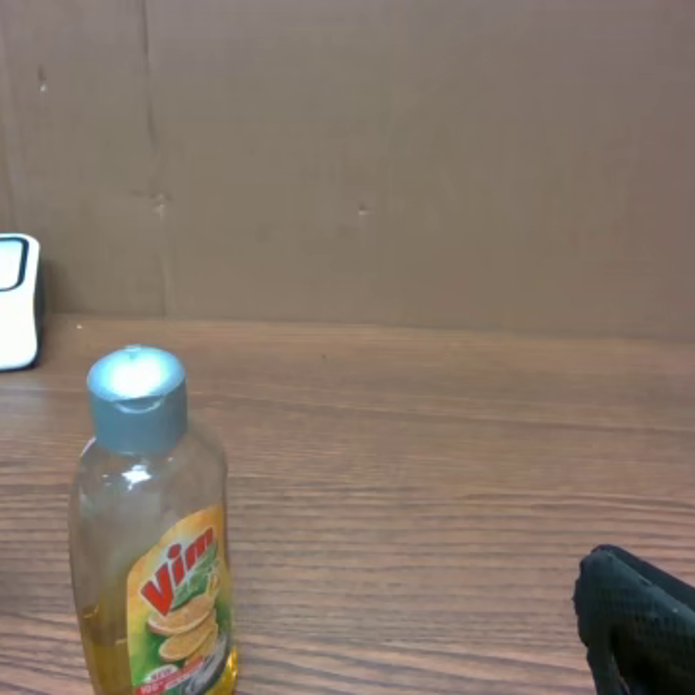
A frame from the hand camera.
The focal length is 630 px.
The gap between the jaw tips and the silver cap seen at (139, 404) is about 10.7cm.
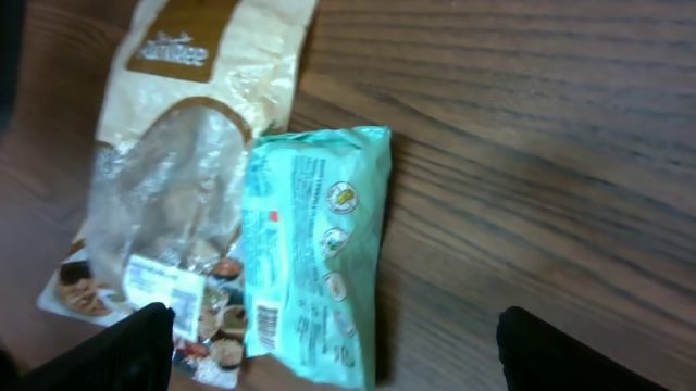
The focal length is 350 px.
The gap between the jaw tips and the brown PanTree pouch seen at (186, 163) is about 14.7cm.
